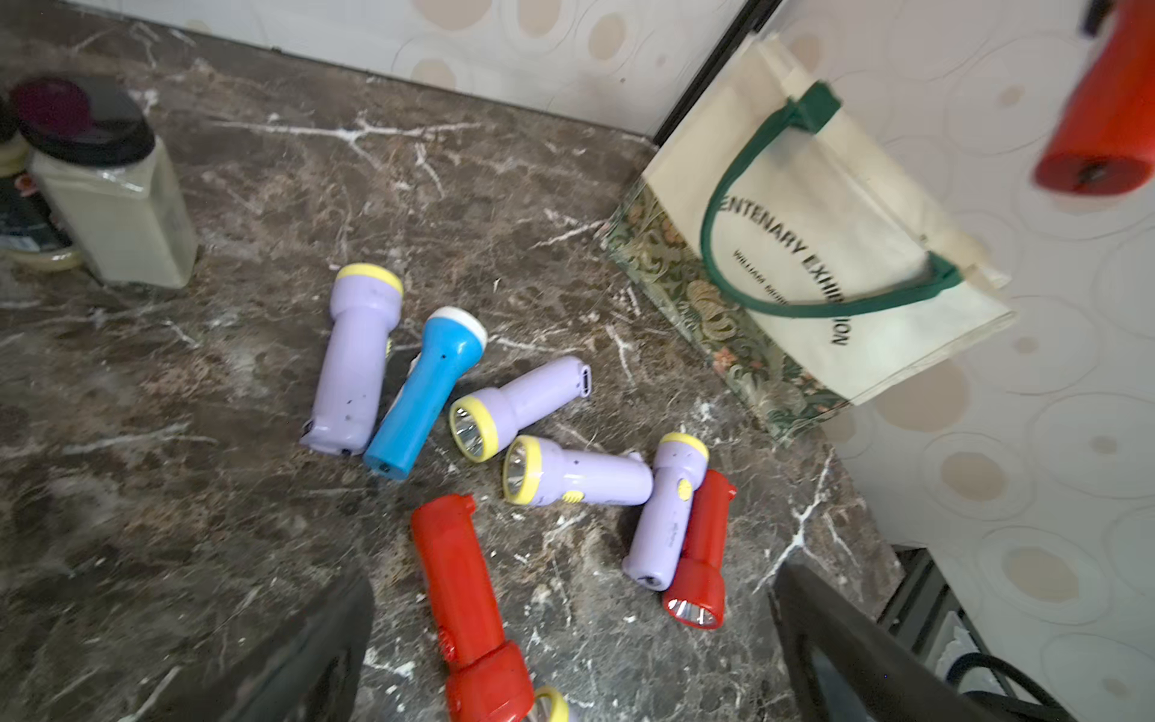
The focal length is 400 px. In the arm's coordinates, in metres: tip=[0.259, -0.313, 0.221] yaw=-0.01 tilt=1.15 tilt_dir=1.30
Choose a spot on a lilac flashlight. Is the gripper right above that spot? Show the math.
Lilac flashlight: at (683, 455)
Going straight down, the gripper lands at: (402, 634)
Offset right in the picture ≈ 0.197 m
Offset up in the picture ≈ 0.127 m
Picture right, in the arm's axes = (cos(yaw), sin(yaw)) = (cos(-0.01), sin(-0.01)) = (1.000, -0.010)
Picture up, in the arm's axes = (-sin(yaw), cos(yaw)) = (0.010, 1.000)
Move = offset right · picture right + offset up · picture up = 0.197 · (1.000, -0.010) + 0.127 · (0.010, 1.000) = (0.198, 0.125) m
Target = tip + move = (0.259, -0.313) + (0.198, 0.125) = (0.457, -0.188) m
Distance to move = √(0.198² + 0.125²) = 0.234 m
Lined up (within 0.02 m)? 0.234 ≥ 0.02, so no
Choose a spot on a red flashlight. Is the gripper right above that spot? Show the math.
Red flashlight: at (695, 595)
Going straight down, the gripper lands at: (402, 634)
Offset right in the picture ≈ 0.195 m
Offset up in the picture ≈ 0.026 m
Picture right, in the arm's axes = (cos(yaw), sin(yaw)) = (cos(-0.01), sin(-0.01)) = (1.000, -0.010)
Picture up, in the arm's axes = (-sin(yaw), cos(yaw)) = (0.010, 1.000)
Move = offset right · picture right + offset up · picture up = 0.195 · (1.000, -0.010) + 0.026 · (0.010, 1.000) = (0.195, 0.024) m
Target = tip + move = (0.259, -0.313) + (0.195, 0.024) = (0.454, -0.289) m
Distance to move = √(0.195² + 0.024²) = 0.196 m
Lined up (within 0.02 m)? 0.196 ≥ 0.02, so no
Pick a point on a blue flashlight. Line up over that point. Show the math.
Blue flashlight: at (455, 334)
Going straight down, the gripper lands at: (402, 634)
Offset right in the picture ≈ -0.014 m (measured in the arm's xy plane; from this camera angle, the point appears right of the landing spot)
Offset up in the picture ≈ 0.171 m
Picture right, in the arm's axes = (cos(yaw), sin(yaw)) = (cos(-0.01), sin(-0.01)) = (1.000, -0.010)
Picture up, in the arm's axes = (-sin(yaw), cos(yaw)) = (0.010, 1.000)
Move = offset right · picture right + offset up · picture up = -0.014 · (1.000, -0.010) + 0.171 · (0.010, 1.000) = (-0.012, 0.171) m
Target = tip + move = (0.259, -0.313) + (-0.012, 0.171) = (0.247, -0.142) m
Distance to move = √((-0.012)² + 0.171²) = 0.171 m
Lined up already (within 0.02 m)? 0.171 ≥ 0.02, so no
